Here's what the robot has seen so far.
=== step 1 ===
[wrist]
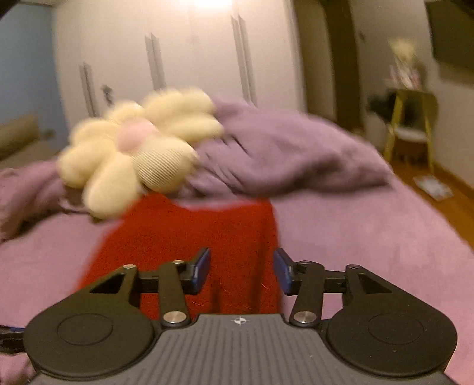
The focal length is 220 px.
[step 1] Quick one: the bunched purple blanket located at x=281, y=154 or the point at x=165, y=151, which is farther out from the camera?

the point at x=165, y=151

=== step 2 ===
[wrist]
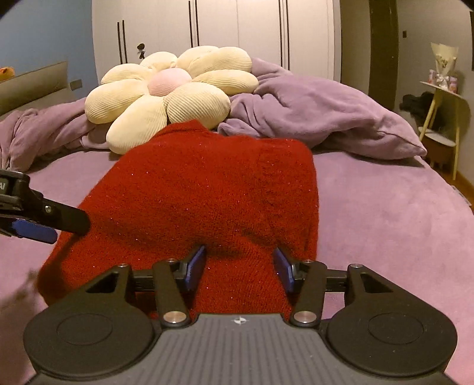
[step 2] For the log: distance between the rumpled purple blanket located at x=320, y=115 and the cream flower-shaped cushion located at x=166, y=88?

43.5cm

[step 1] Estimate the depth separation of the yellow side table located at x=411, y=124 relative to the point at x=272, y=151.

100.3cm

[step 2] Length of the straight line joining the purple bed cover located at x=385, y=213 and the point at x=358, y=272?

20.3cm

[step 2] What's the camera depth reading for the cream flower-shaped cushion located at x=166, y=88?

55.3cm

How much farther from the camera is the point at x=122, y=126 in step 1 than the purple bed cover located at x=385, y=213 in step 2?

41.0cm

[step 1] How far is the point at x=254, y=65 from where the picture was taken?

166.5cm

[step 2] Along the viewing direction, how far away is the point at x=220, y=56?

59.2cm

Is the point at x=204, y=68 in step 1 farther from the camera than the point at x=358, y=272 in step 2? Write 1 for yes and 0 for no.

1

